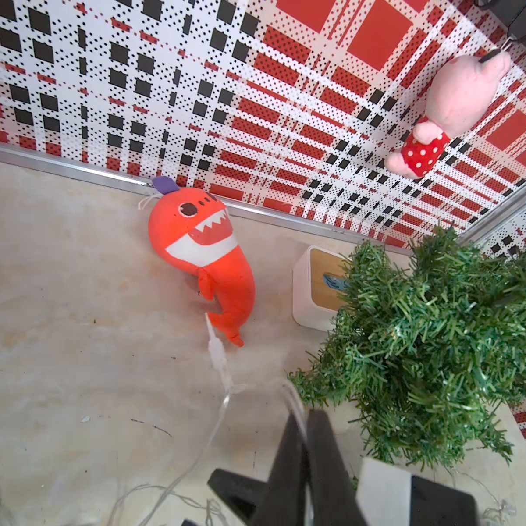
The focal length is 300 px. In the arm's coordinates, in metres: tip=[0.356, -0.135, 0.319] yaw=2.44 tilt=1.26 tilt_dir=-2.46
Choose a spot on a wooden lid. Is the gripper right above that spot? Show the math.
Wooden lid: pixel (316, 286)
Spot straight below the gripper: (150, 508)
Offset right in the picture: about 0.158 m
Offset up in the picture: about 0.273 m
Picture right, in the arm's axes = (cos(yaw), sin(yaw)) = (cos(2.44), sin(2.44)) = (-0.764, 0.645)
Picture up, in the arm's axes = (-sin(yaw), cos(yaw)) = (-0.645, -0.764)
Move = offset right * picture right + offset up * picture up = 0.158 * (-0.764, 0.645) + 0.273 * (-0.645, -0.764) = (-0.297, -0.107) m
New position = tip + move = (0.356, -0.135) + (-0.297, -0.107) = (0.059, -0.242) m
Length of the move = sqrt((-0.297)^2 + (-0.107)^2) = 0.316 m
Lined up (within 0.02 m)? 0.316 >= 0.02, so no
